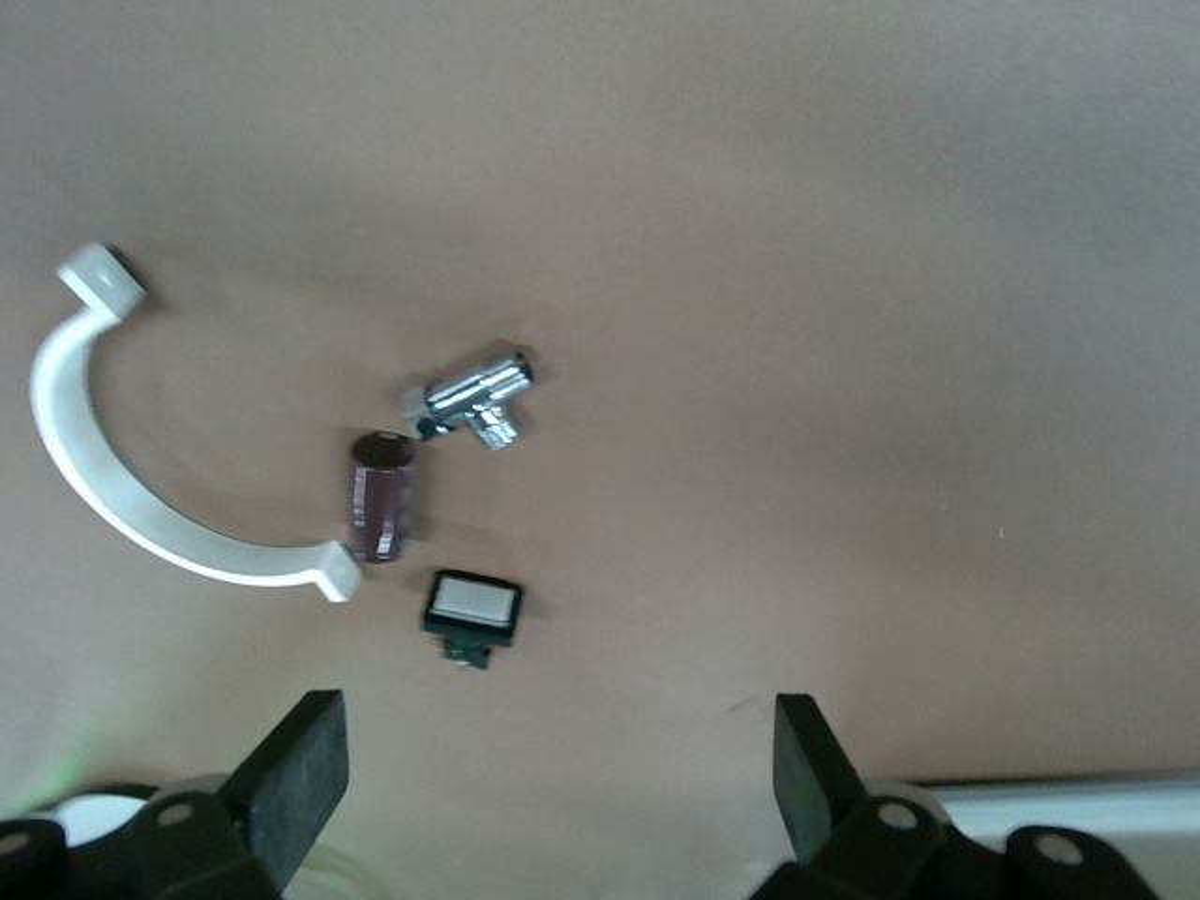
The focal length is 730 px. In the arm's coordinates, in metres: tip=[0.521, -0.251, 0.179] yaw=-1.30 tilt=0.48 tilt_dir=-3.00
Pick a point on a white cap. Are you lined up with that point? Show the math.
White cap: pixel (471, 612)
Spot straight below the gripper: (608, 368)
Gap right in the picture: about -0.072 m
Gap up in the picture: about -0.133 m
Picture right, in the arm's axes = (cos(yaw), sin(yaw)) = (cos(-1.30), sin(-1.30)) = (0.267, -0.964)
Picture up, in the arm's axes = (-sin(yaw), cos(yaw)) = (0.964, 0.267)
Move = gap right * picture right + gap up * picture up = -0.072 * (0.267, -0.964) + (-0.133) * (0.964, 0.267) = (-0.147, 0.034) m
Target = tip + move = (0.521, -0.251) + (-0.147, 0.034) = (0.374, -0.217) m
Length of the move = sqrt((-0.147)^2 + 0.034^2) = 0.151 m
Lined up (within 0.02 m)? 0.151 >= 0.02, so no
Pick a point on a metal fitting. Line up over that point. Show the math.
Metal fitting: pixel (479, 398)
Spot straight below the gripper: (608, 368)
Gap right in the picture: about -0.055 m
Gap up in the picture: about -0.007 m
Picture right, in the arm's axes = (cos(yaw), sin(yaw)) = (cos(-1.30), sin(-1.30)) = (0.267, -0.964)
Picture up, in the arm's axes = (-sin(yaw), cos(yaw)) = (0.964, 0.267)
Move = gap right * picture right + gap up * picture up = -0.055 * (0.267, -0.964) + (-0.007) * (0.964, 0.267) = (-0.021, 0.051) m
Target = tip + move = (0.521, -0.251) + (-0.021, 0.051) = (0.500, -0.200) m
Length of the move = sqrt((-0.021)^2 + 0.051^2) = 0.055 m
Lined up before moving (within 0.02 m)? 0.055 >= 0.02, so no
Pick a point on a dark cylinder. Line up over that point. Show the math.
Dark cylinder: pixel (381, 495)
Spot straight below the gripper: (608, 368)
Gap right in the picture: about -0.106 m
Gap up in the picture: about -0.057 m
Picture right, in the arm's axes = (cos(yaw), sin(yaw)) = (cos(-1.30), sin(-1.30)) = (0.267, -0.964)
Picture up, in the arm's axes = (-sin(yaw), cos(yaw)) = (0.964, 0.267)
Move = gap right * picture right + gap up * picture up = -0.106 * (0.267, -0.964) + (-0.057) * (0.964, 0.267) = (-0.083, 0.087) m
Target = tip + move = (0.521, -0.251) + (-0.083, 0.087) = (0.438, -0.164) m
Length of the move = sqrt((-0.083)^2 + 0.087^2) = 0.120 m
Lined up before moving (within 0.02 m)? 0.120 >= 0.02, so no
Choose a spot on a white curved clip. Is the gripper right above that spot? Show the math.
White curved clip: pixel (134, 507)
Spot straight below the gripper: (608, 368)
Gap right in the picture: about -0.246 m
Gap up in the picture: about -0.078 m
Picture right, in the arm's axes = (cos(yaw), sin(yaw)) = (cos(-1.30), sin(-1.30)) = (0.267, -0.964)
Picture up, in the arm's axes = (-sin(yaw), cos(yaw)) = (0.964, 0.267)
Move = gap right * picture right + gap up * picture up = -0.246 * (0.267, -0.964) + (-0.078) * (0.964, 0.267) = (-0.141, 0.216) m
Target = tip + move = (0.521, -0.251) + (-0.141, 0.216) = (0.380, -0.035) m
Length of the move = sqrt((-0.141)^2 + 0.216^2) = 0.258 m
Lined up (within 0.02 m)? 0.258 >= 0.02, so no
